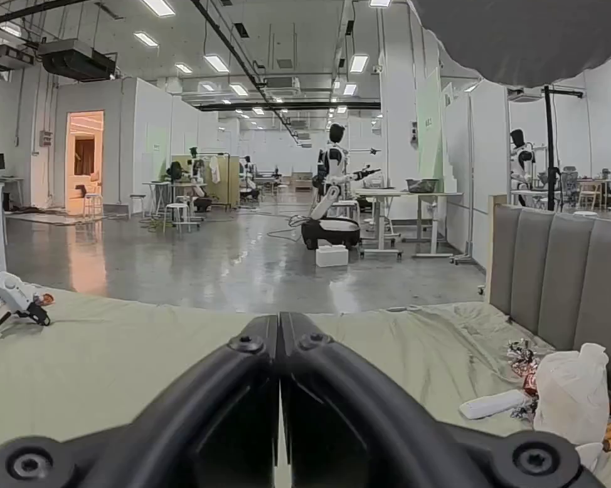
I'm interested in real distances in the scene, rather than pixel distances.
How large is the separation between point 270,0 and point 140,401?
8.466 m

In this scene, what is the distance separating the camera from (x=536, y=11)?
823mm

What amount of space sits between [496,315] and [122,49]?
9535mm

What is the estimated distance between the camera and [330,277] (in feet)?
11.248

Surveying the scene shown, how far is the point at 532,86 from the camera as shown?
1042 millimetres

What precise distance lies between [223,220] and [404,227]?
11.283 ft

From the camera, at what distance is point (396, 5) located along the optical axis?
5591 millimetres

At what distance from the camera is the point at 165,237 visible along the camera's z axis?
204.10 inches

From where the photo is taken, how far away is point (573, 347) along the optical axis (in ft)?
2.313

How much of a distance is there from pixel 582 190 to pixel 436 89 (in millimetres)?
6746

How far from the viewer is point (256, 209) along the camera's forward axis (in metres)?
7.899

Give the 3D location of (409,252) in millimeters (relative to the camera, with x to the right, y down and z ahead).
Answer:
(1250, 127, 4239)

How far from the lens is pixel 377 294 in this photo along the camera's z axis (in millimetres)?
2897

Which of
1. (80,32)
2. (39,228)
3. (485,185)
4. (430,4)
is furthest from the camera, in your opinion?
(80,32)

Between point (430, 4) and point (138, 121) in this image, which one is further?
point (138, 121)

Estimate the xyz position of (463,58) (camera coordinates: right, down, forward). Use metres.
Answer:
(0.589, -0.642, 1.090)

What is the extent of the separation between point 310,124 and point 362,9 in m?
2.886

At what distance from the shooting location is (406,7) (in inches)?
219.23

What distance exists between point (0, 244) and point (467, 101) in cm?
465.6

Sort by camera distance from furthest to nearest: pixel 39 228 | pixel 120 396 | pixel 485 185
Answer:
1. pixel 39 228
2. pixel 485 185
3. pixel 120 396

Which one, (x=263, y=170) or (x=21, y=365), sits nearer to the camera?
(x=21, y=365)

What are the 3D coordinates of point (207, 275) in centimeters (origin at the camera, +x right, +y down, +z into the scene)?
(-94.7, 33.5, 343.9)

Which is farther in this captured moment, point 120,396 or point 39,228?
point 39,228
